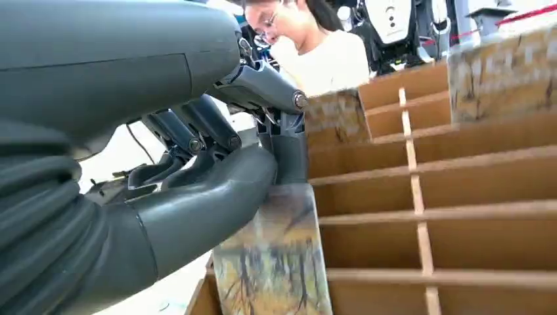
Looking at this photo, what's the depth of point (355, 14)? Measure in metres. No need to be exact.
Roughly 1.59 metres.

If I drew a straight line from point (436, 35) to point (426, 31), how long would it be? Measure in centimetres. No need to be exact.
Somewhere around 7 centimetres.

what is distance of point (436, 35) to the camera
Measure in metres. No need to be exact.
It's about 1.55 metres away.

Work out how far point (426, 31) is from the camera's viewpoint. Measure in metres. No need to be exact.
Approximately 1.59 metres.

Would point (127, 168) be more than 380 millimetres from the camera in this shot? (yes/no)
Yes.

